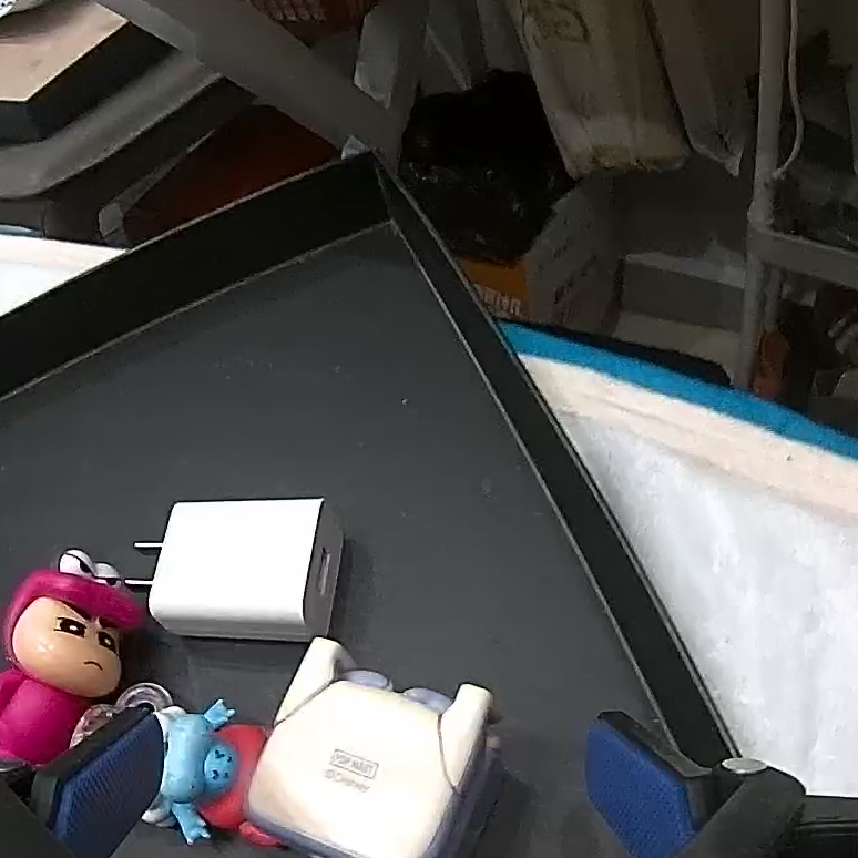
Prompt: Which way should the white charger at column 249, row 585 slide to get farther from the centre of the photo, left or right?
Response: Left

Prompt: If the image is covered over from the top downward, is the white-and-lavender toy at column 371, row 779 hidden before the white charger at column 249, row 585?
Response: No

